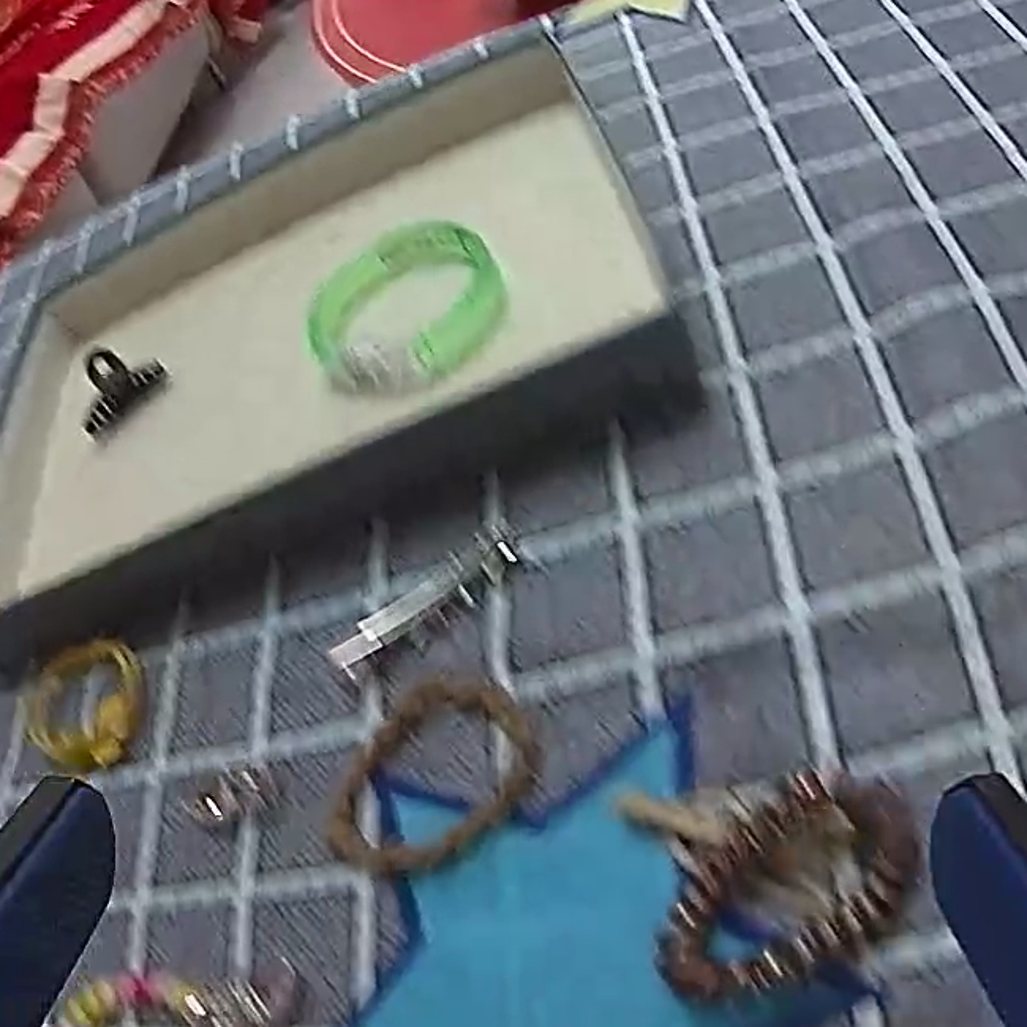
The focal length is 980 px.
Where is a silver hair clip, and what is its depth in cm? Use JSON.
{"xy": [470, 575], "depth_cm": 27.3}
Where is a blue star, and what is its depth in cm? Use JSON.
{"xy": [523, 1004], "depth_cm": 20.0}
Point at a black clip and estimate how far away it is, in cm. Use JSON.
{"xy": [119, 383], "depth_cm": 39.1}
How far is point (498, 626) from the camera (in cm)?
26.3
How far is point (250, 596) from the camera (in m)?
0.31
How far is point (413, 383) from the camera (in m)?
0.33
